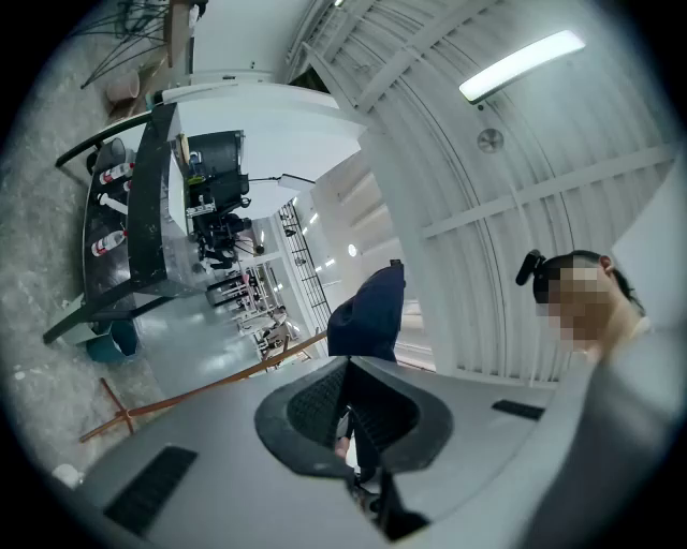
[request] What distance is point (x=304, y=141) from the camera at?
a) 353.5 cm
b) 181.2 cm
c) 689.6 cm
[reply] b
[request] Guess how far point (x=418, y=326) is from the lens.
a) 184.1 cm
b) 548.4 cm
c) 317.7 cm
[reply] b
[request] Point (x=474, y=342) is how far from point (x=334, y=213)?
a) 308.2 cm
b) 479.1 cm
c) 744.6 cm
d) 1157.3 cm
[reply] c
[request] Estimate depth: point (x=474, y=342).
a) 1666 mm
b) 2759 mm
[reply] a
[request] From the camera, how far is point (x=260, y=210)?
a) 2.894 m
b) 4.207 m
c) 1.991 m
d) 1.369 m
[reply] b
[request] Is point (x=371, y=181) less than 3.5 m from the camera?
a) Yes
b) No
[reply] b
